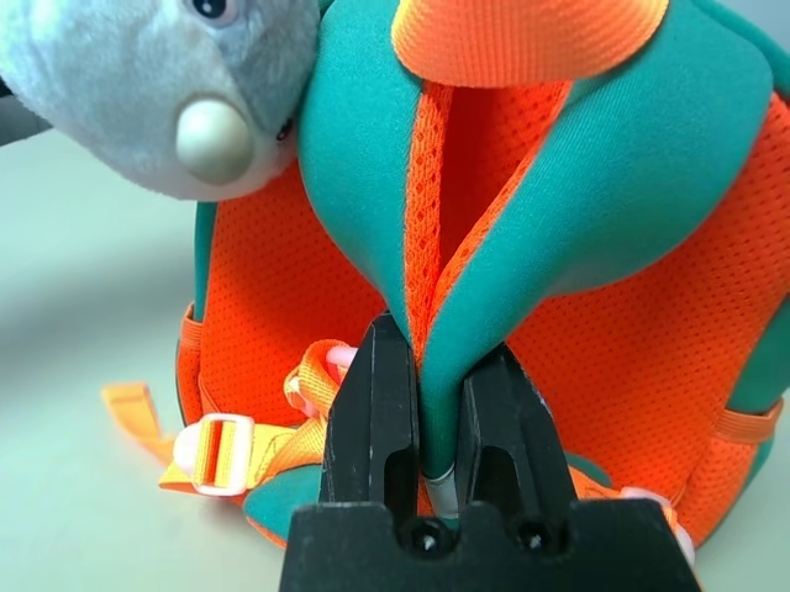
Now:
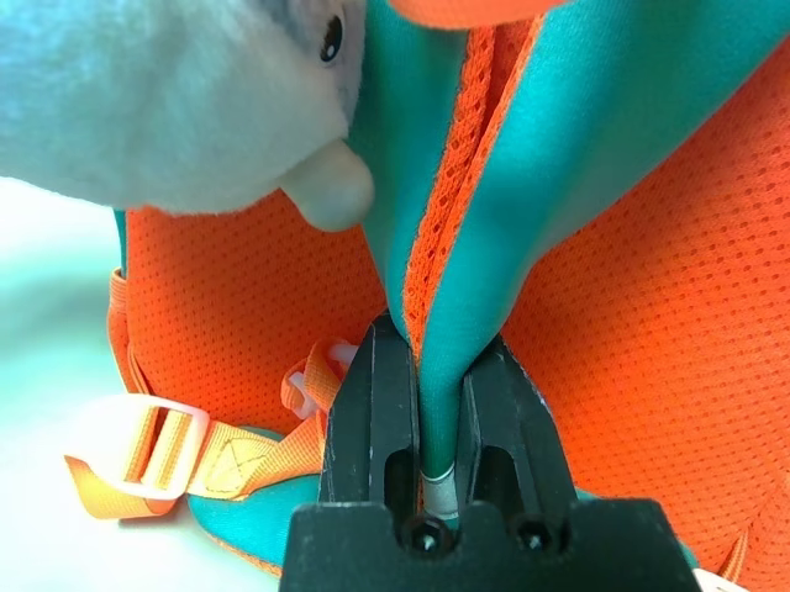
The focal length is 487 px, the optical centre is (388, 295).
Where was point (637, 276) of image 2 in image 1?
hidden
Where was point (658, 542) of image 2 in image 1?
on the gripper
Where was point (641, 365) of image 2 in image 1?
hidden
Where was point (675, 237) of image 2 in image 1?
hidden
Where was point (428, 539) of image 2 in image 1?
on the gripper
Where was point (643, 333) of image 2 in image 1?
hidden
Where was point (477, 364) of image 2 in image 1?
on the gripper
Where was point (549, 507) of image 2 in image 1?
on the gripper
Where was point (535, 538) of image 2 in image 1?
on the gripper
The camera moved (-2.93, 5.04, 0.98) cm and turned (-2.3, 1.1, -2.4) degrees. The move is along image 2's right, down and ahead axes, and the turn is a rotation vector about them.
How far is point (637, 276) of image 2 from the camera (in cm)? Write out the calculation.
In image 1: hidden, so can't triangulate
Estimated depth: about 11.8 cm
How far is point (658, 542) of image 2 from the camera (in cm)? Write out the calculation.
In image 1: it moves with the camera, so can't triangulate
Estimated depth: about 6.1 cm
